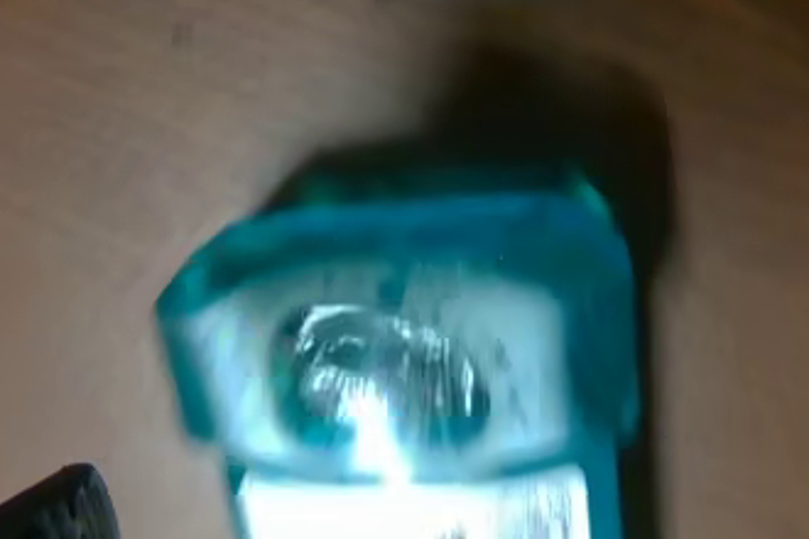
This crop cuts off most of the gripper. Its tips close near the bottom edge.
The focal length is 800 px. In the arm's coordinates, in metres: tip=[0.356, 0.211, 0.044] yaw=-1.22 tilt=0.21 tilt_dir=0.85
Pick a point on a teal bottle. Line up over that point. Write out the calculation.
Teal bottle: at (398, 329)
Where the gripper would land: (506, 441)
Error right in the image ≈ -0.015 m
Error up in the image ≈ 0.017 m
Image right, in the arm's axes = (cos(yaw), sin(yaw)) = (cos(-1.22), sin(-1.22)) = (0.344, -0.939)
Image up, in the arm's axes = (-sin(yaw), cos(yaw)) = (0.939, 0.344)
Move = error right × image right + error up × image up = -0.015 × (0.344, -0.939) + 0.017 × (0.939, 0.344) = (0.011, 0.020) m
Goal = tip + move = (0.356, 0.211) + (0.011, 0.020) = (0.367, 0.231) m
Distance to move = √(0.011² + 0.020²) = 0.023 m
Already lined up (within 0.02 m)? 0.023 ≥ 0.02, so no
